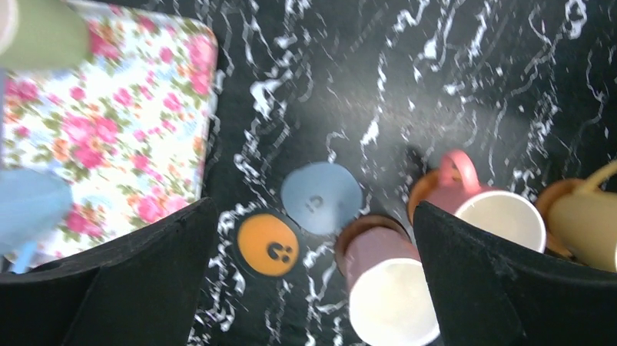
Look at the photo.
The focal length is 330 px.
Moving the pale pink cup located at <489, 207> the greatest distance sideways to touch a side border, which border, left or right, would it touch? left
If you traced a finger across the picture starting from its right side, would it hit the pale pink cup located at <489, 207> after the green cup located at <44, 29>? no
